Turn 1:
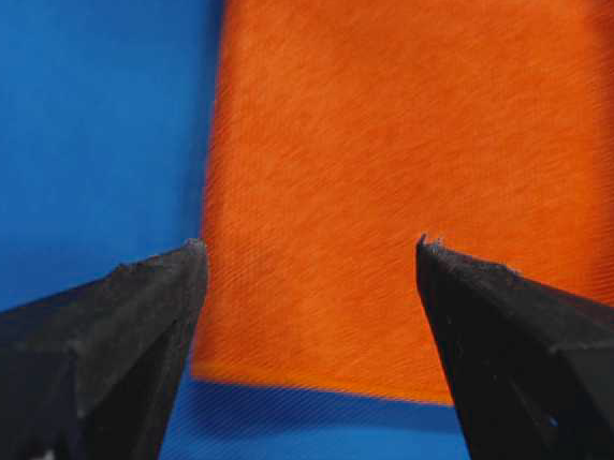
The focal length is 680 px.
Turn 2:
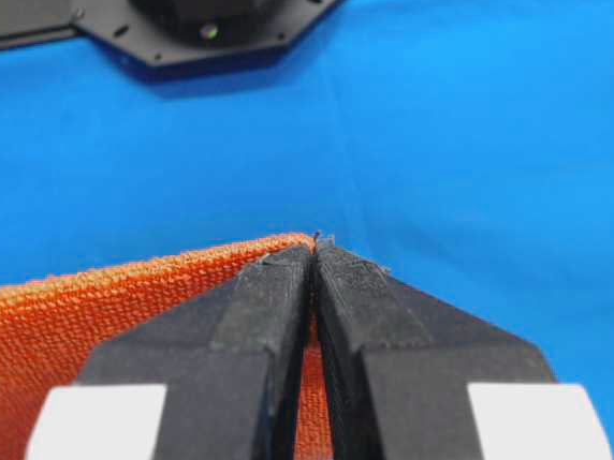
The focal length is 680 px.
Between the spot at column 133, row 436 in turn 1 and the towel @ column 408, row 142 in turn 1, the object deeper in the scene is the towel @ column 408, row 142 in turn 1.
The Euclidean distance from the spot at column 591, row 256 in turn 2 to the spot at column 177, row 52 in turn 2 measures 260 millimetres.
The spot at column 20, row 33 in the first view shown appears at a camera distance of 249 millimetres.
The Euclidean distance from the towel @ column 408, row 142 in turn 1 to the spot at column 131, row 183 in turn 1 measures 95 millimetres.
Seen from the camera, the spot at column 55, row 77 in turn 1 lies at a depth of 243 millimetres.
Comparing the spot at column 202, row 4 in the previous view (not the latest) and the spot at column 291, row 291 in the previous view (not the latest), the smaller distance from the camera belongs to the spot at column 291, row 291 in the previous view (not the latest).
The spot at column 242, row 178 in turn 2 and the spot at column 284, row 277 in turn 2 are 267 millimetres apart.
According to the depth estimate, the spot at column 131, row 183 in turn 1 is 232 millimetres from the camera.
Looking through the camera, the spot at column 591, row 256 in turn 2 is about 333 millimetres away.
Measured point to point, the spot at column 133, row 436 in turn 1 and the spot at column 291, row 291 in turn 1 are 98 millimetres apart.
